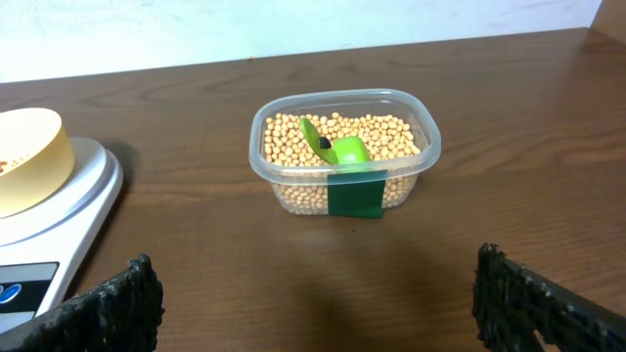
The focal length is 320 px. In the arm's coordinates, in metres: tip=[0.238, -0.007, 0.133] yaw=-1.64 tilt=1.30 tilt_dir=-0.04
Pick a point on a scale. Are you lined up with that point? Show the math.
Scale: pixel (49, 234)
Spot straight below the gripper: below the picture
Gap right in the picture ≈ -0.239 m
Gap up in the picture ≈ 0.123 m
Picture right, in the arm's axes = (cos(yaw), sin(yaw)) = (cos(-1.64), sin(-1.64)) = (-0.069, -0.998)
Picture up, in the arm's axes = (-sin(yaw), cos(yaw)) = (0.998, -0.069)
Move = gap right × picture right + gap up × picture up = -0.239 × (-0.069, -0.998) + 0.123 × (0.998, -0.069) = (0.139, 0.230) m
Target = tip + move = (0.238, -0.007) + (0.139, 0.230) = (0.377, 0.223) m
Length of the move = √(0.139² + 0.230²) = 0.269 m
Lined up (within 0.02 m)? 0.269 ≥ 0.02, so no
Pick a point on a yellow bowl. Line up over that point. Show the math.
Yellow bowl: pixel (29, 176)
Spot straight below the gripper: below the picture
Gap right in the picture ≈ -0.237 m
Gap up in the picture ≈ 0.143 m
Picture right, in the arm's axes = (cos(yaw), sin(yaw)) = (cos(-1.64), sin(-1.64)) = (-0.069, -0.998)
Picture up, in the arm's axes = (-sin(yaw), cos(yaw)) = (0.998, -0.069)
Move = gap right × picture right + gap up × picture up = -0.237 × (-0.069, -0.998) + 0.143 × (0.998, -0.069) = (0.159, 0.227) m
Target = tip + move = (0.238, -0.007) + (0.159, 0.227) = (0.397, 0.220) m
Length of the move = √(0.159² + 0.227²) = 0.277 m
Lined up before the move (within 0.02 m)? 0.277 ≥ 0.02, so no
